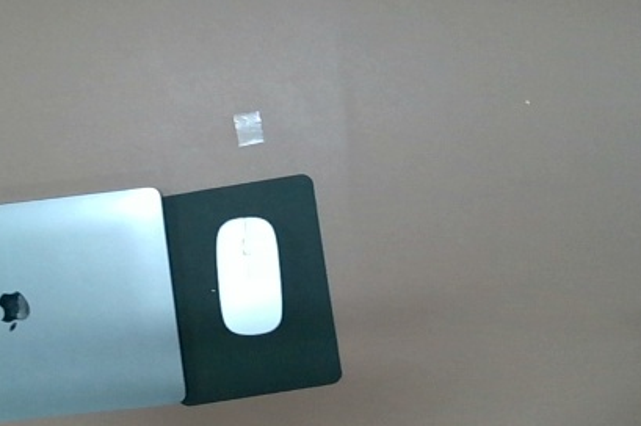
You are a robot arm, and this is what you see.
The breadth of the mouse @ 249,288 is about 0.059 meters.
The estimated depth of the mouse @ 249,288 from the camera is 0.587 meters.
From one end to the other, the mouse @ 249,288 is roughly 0.114 meters.
